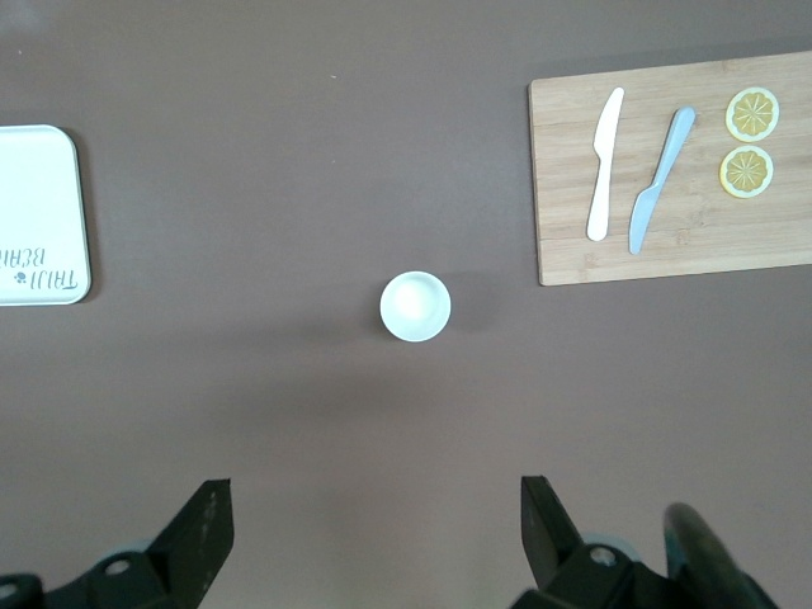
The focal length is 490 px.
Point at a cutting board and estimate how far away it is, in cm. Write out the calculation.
Position in the image: (703, 229)
Opposite edges: (667, 67), (684, 274)
Size in pixels = √((684 - 667)² + (274 - 67)²) = 208 px
Real size ≈ 24.0 cm
Distance from the camera = focal length · real size / size in pixels = 490 · 24.0 / 208 = 56.5 cm
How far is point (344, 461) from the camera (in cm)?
64.3
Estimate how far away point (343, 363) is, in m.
0.63
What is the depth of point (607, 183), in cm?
57.4
